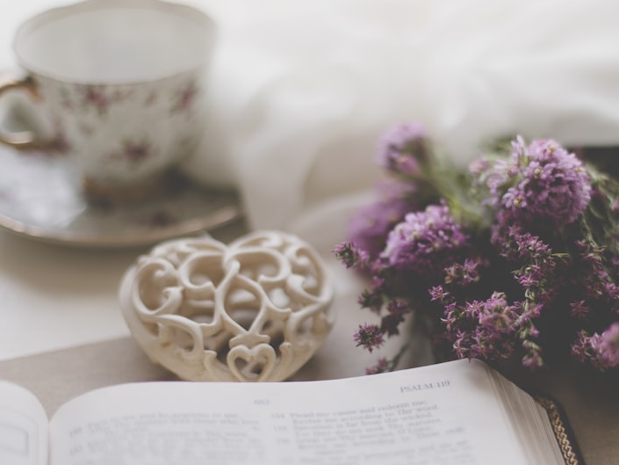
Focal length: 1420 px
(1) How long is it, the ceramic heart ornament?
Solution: 8.4 cm
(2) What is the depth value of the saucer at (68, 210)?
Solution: 66.1 cm
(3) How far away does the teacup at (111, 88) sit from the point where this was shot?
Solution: 62.1 cm
